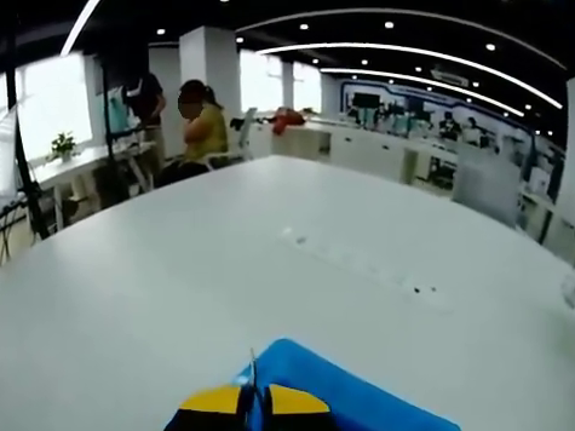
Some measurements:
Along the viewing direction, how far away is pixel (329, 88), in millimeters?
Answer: Roughly 6012 millimeters
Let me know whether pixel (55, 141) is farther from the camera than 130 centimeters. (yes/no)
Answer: Yes
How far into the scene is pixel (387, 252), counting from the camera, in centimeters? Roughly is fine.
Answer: Roughly 41 centimeters
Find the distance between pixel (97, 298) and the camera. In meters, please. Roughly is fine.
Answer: Roughly 0.26 meters
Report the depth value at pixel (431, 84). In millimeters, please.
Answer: Roughly 4719 millimeters
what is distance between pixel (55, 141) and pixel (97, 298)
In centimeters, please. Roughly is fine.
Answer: Roughly 297 centimeters
